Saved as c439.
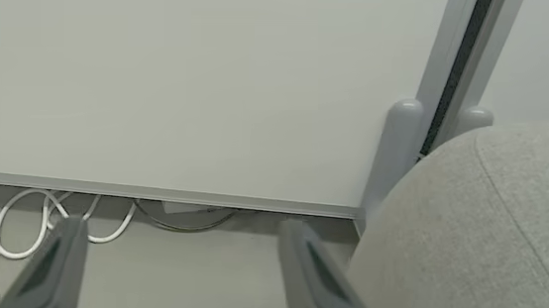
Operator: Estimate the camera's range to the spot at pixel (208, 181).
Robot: 66.0 cm
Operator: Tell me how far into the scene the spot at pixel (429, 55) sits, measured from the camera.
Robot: 58.9 cm
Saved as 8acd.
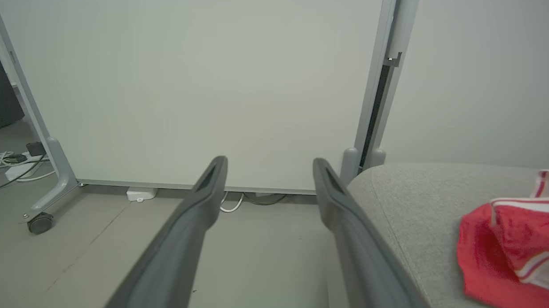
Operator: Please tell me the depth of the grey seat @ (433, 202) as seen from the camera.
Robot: 26.4 cm
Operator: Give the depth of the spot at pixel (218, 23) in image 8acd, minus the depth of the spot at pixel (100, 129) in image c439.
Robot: -11.7 cm
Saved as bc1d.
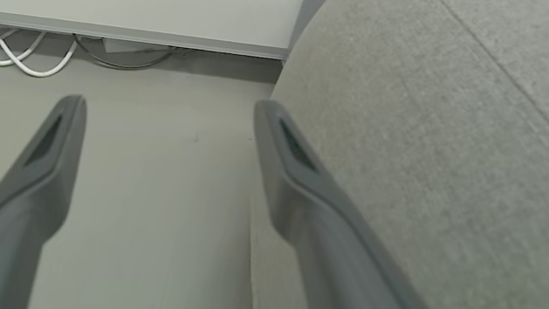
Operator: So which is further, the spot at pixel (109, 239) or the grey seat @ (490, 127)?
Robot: the spot at pixel (109, 239)
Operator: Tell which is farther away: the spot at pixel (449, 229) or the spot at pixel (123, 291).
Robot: the spot at pixel (123, 291)
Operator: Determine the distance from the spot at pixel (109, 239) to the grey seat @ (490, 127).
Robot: 38.0 cm
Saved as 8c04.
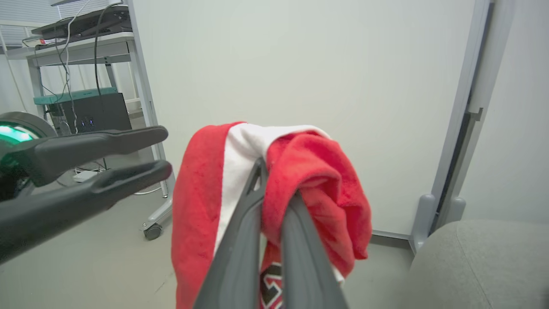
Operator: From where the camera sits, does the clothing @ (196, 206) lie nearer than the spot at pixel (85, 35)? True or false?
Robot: true
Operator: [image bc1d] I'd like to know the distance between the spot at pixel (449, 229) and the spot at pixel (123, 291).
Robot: 34.0 cm
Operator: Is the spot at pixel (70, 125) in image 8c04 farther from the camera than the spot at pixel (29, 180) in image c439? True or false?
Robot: true
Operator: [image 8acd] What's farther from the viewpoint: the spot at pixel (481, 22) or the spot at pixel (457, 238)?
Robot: the spot at pixel (481, 22)
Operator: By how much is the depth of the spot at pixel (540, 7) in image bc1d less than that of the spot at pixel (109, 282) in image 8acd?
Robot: 32.3 cm
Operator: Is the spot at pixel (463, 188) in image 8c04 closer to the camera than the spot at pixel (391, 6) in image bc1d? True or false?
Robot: false
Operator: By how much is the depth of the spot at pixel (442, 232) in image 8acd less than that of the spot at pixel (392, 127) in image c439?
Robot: 40.3 cm
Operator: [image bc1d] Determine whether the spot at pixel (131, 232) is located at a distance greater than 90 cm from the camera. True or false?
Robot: false
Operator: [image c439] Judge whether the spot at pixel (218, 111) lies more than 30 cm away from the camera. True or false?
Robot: true
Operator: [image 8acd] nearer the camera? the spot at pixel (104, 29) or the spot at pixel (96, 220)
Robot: the spot at pixel (104, 29)
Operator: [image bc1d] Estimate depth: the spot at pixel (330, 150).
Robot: 22.4 cm
